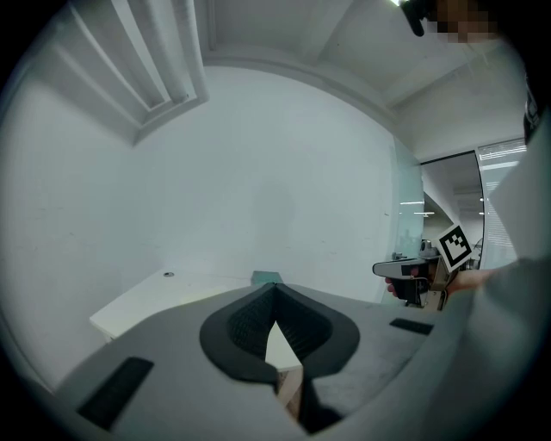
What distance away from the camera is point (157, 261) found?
707mm

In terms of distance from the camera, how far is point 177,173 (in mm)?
729

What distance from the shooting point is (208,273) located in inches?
31.16

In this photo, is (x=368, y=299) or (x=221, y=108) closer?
(x=221, y=108)

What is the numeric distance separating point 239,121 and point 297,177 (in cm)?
60.1

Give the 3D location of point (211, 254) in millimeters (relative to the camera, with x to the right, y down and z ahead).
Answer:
(-425, 227, 794)

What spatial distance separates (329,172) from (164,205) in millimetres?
1227

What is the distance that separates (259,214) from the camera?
855 millimetres

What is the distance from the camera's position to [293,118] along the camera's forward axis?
2.907 ft

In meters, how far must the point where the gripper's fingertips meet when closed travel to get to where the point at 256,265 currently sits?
0.806

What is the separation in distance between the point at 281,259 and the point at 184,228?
694 millimetres

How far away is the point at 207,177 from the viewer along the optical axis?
77.4cm

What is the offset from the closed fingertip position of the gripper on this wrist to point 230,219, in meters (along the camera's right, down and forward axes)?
(-0.302, -0.060, 0.706)

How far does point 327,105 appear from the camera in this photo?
95.5 cm

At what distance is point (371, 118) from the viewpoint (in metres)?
1.091

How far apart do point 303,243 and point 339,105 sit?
1.412 m

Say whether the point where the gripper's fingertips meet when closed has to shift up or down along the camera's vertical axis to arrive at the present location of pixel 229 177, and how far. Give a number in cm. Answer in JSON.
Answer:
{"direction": "up", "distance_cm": 33.9}

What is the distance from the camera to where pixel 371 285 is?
1.117 metres

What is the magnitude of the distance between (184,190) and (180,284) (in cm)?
58.0

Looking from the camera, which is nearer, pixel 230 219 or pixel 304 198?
pixel 230 219

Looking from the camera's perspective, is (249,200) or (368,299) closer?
(249,200)

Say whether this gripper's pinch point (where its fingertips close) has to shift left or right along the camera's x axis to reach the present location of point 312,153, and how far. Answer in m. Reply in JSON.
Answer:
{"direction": "right", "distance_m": 0.274}

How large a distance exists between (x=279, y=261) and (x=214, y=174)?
2.422ft

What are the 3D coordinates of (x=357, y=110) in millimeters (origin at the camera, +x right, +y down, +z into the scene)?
(908, -1217, 1042)

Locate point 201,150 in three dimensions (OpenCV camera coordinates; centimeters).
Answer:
(-51.0, -48.0, 75.6)
